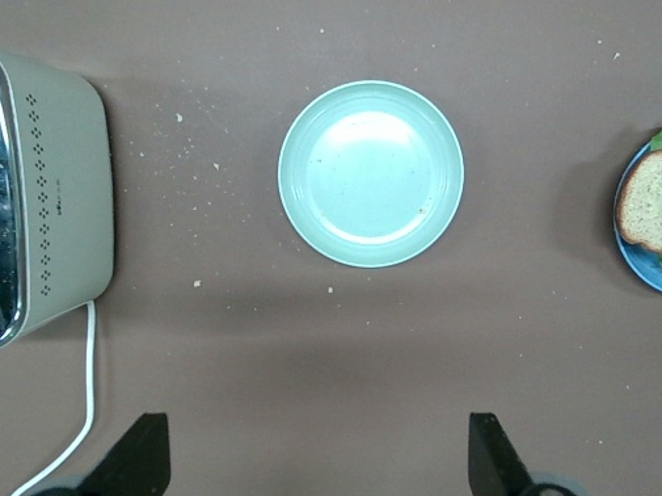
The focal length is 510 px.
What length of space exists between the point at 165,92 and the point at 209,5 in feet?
0.338

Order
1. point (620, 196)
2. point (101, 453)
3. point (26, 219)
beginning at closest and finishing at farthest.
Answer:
point (26, 219) → point (620, 196) → point (101, 453)

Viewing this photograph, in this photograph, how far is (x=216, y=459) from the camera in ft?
2.022

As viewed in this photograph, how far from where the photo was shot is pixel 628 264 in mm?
547

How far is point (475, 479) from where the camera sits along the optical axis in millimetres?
140

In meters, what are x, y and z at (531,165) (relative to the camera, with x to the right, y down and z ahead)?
(0.224, -0.092, 0.553)

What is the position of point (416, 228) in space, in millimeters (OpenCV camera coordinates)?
(94, -21, 557)

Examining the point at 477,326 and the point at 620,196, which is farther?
the point at 477,326

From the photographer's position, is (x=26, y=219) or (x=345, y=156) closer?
(x=26, y=219)

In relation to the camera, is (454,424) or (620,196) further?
(454,424)

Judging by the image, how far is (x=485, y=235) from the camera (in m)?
0.566

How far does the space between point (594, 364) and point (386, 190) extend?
32.0cm

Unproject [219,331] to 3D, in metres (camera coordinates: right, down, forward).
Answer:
(-0.127, 0.095, 0.591)

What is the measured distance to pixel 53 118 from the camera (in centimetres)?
44.2

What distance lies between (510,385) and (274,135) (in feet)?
1.297

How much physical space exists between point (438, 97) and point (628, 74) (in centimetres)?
21.2

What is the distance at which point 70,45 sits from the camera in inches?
21.51

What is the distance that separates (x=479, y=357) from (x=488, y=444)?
485 millimetres

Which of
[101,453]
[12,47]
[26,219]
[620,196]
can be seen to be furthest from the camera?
[101,453]

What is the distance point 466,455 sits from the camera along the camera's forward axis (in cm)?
60.7

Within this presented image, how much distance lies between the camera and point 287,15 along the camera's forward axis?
0.535 metres

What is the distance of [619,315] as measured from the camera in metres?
0.576

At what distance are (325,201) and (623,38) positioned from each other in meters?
0.370
